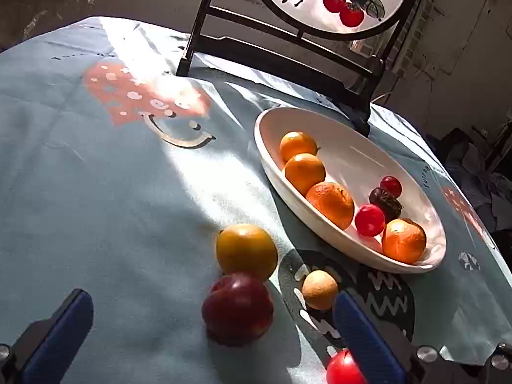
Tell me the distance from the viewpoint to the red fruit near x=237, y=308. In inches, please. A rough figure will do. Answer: 6 in
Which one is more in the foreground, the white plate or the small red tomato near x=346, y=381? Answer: The small red tomato
